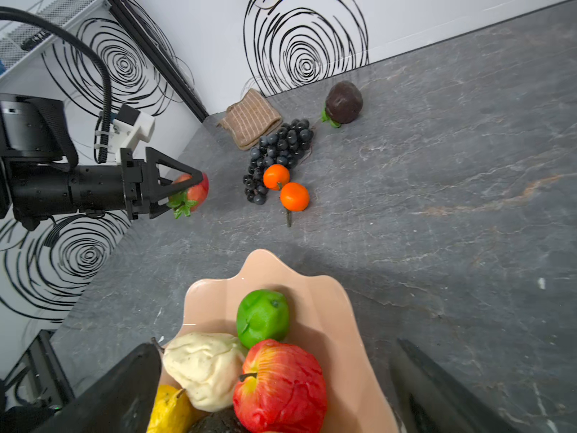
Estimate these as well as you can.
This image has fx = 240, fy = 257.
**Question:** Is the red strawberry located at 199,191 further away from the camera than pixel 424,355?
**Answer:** yes

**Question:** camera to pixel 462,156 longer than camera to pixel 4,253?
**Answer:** no

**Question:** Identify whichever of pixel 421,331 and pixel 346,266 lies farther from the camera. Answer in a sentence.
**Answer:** It's pixel 346,266.

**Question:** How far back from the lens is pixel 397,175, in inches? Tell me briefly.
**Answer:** Approximately 12.6 inches.

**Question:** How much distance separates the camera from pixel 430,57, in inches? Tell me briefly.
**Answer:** Depth: 16.4 inches.

